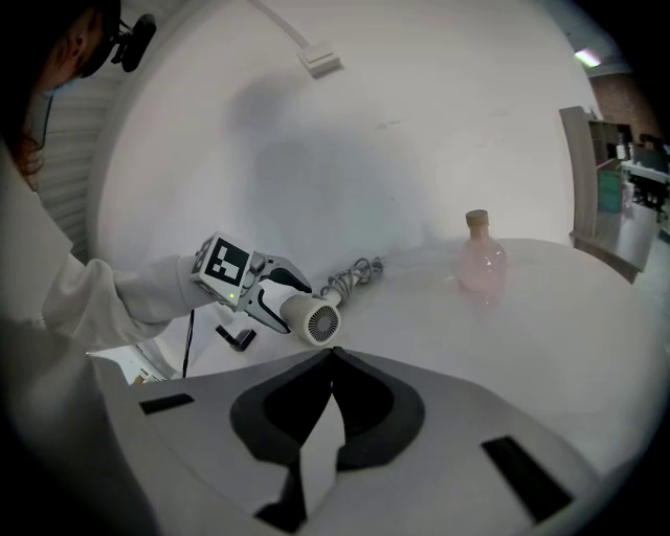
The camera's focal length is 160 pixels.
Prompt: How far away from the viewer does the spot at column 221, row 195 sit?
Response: ~41.8 cm

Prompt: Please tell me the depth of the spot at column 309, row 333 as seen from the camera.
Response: ~22.9 cm

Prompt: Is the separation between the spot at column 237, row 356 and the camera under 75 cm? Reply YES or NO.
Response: YES

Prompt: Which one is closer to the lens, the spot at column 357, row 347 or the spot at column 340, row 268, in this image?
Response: the spot at column 357, row 347

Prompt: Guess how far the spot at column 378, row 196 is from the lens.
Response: ~39.9 cm

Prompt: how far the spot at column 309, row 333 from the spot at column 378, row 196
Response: ~37.6 cm

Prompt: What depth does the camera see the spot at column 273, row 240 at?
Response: ~47.5 cm

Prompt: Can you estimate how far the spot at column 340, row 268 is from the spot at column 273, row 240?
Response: ~23.0 cm

